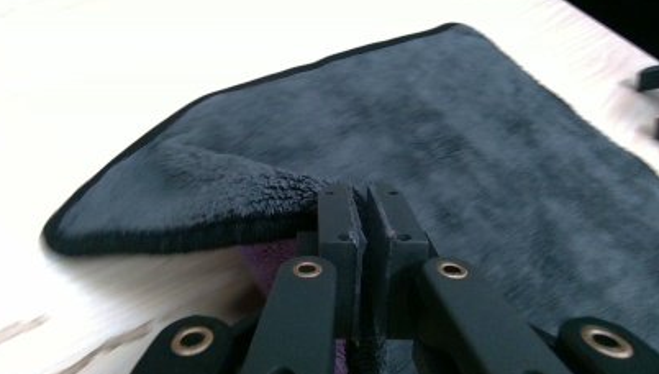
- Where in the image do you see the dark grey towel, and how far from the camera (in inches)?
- (438, 148), 10in
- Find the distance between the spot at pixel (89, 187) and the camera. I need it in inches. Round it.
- It's about 7in away.
